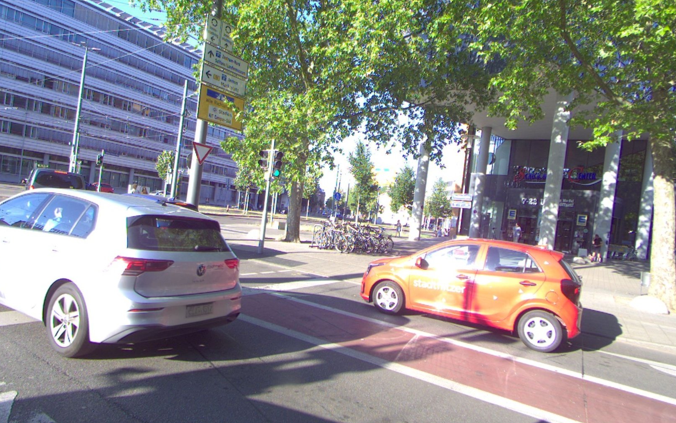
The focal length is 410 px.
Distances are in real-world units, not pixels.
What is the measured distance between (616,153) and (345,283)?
25866 millimetres

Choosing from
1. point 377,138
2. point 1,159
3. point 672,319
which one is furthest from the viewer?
point 1,159

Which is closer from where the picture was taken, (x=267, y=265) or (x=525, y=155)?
(x=267, y=265)

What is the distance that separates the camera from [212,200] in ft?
259

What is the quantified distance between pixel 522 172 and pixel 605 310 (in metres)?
28.3

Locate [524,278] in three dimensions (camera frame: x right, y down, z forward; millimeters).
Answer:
(2800, 967, 6307)

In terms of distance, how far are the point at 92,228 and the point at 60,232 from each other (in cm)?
69

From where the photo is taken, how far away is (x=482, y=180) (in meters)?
35.5

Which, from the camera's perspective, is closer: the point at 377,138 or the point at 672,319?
the point at 672,319

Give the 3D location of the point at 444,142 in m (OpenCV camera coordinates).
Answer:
(5.83, -3.64, 22.91)

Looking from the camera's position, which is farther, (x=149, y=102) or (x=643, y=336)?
(x=149, y=102)

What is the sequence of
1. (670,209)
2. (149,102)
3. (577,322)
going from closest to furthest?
(577,322) → (670,209) → (149,102)

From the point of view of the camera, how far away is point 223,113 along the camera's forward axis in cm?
1502

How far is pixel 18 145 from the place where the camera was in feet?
165

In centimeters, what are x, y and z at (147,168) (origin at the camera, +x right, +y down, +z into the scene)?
(-3065, -664, 6509)

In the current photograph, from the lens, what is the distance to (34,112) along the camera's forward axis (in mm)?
51540

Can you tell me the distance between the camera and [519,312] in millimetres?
6240

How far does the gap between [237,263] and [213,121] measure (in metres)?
11.7

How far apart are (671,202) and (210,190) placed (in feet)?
246

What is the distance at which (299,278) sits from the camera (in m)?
9.80

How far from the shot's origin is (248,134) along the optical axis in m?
16.5

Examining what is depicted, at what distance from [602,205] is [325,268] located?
80.0 ft

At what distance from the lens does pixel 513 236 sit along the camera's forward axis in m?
32.0
